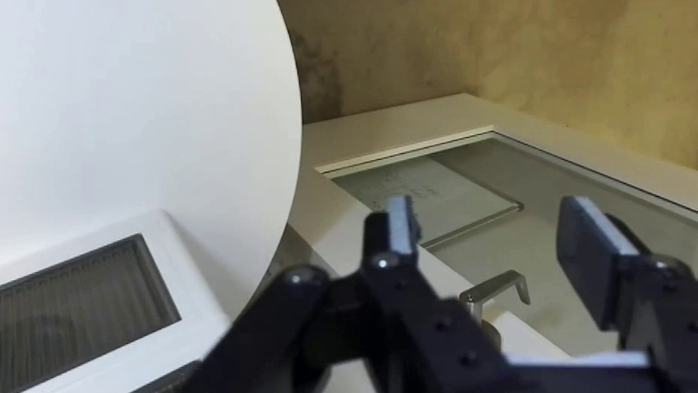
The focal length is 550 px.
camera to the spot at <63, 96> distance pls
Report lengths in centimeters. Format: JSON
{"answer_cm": 66.4}
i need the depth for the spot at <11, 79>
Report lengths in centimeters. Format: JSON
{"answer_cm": 63.2}
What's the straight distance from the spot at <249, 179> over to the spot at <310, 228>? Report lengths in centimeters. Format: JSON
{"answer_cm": 26.0}
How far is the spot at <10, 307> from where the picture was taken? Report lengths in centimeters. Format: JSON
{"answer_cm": 66.9}
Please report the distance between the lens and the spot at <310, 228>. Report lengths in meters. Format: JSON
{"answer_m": 1.051}
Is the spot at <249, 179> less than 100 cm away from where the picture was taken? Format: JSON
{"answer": true}
